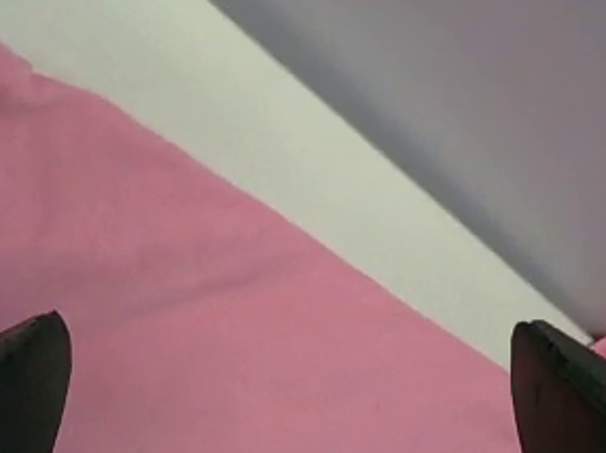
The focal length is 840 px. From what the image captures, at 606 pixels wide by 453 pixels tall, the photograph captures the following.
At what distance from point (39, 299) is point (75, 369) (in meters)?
0.024

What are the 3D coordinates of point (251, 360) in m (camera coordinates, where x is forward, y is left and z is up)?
(0.294, 0.018, -0.047)

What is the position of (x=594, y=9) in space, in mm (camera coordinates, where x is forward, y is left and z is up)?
(242, -85, 64)

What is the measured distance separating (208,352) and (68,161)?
7.9cm

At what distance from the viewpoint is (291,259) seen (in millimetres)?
310

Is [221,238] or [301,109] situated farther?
[301,109]

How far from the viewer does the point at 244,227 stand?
0.294m

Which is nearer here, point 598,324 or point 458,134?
point 458,134

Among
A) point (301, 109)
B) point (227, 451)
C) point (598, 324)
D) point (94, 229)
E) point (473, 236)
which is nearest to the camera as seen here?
point (94, 229)

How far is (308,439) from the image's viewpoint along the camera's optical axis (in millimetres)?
312

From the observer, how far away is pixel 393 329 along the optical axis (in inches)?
13.73

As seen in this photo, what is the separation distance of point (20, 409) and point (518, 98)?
22.3 centimetres

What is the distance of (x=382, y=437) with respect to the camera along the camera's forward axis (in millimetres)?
342

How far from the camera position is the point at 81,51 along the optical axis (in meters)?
0.252

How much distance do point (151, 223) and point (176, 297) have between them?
26mm

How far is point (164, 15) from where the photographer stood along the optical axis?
0.274m

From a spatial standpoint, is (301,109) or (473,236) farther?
(473,236)

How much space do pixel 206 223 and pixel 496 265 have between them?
17.8 centimetres

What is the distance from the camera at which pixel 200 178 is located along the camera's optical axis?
28.1 centimetres

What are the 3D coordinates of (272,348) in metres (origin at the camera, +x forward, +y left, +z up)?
(0.301, 0.011, -0.044)

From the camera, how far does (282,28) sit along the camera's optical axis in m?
0.301

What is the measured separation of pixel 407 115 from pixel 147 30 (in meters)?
0.114

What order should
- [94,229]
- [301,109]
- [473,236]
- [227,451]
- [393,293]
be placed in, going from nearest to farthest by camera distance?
[94,229]
[227,451]
[301,109]
[393,293]
[473,236]
